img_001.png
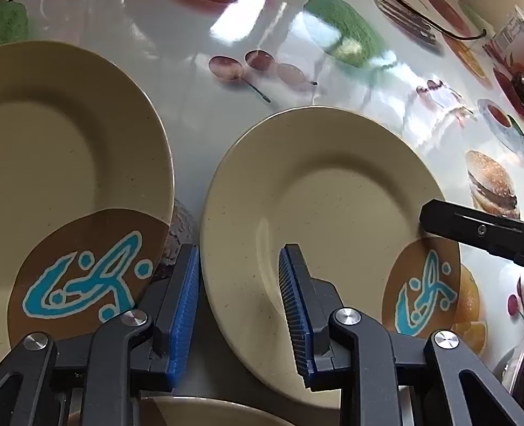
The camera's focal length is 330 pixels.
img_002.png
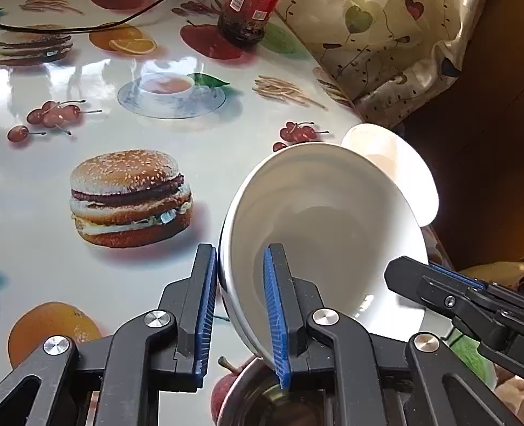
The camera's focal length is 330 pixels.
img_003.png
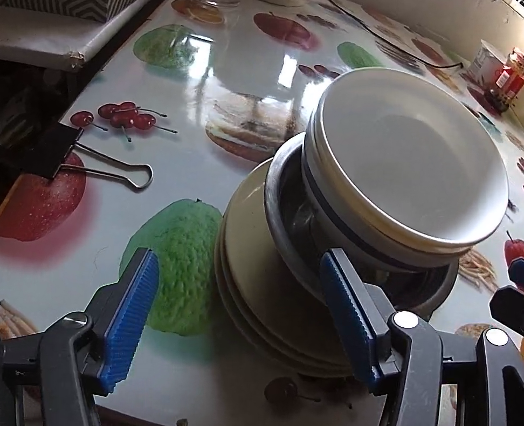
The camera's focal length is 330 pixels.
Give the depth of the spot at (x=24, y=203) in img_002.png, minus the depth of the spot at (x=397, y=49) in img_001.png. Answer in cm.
-6 centimetres
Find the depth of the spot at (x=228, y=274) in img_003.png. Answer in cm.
17 centimetres
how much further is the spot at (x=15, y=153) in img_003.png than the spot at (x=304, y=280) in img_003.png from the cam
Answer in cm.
32 centimetres
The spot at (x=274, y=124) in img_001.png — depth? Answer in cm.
15 centimetres
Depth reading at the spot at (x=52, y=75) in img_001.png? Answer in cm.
12 centimetres
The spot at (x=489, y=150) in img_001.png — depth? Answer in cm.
26 centimetres
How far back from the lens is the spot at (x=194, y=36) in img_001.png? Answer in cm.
18 centimetres
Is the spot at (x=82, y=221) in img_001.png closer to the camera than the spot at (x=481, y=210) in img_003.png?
yes
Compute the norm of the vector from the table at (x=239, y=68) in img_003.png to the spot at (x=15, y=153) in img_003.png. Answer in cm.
45 centimetres
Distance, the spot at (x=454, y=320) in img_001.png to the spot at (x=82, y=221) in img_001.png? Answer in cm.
22 centimetres
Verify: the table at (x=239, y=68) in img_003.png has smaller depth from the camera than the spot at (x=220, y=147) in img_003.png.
no
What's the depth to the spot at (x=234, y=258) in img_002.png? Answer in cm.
13 centimetres
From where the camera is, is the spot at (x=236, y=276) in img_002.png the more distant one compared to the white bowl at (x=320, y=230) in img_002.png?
no
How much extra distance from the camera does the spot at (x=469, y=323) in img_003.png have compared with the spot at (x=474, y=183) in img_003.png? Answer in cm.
7 centimetres
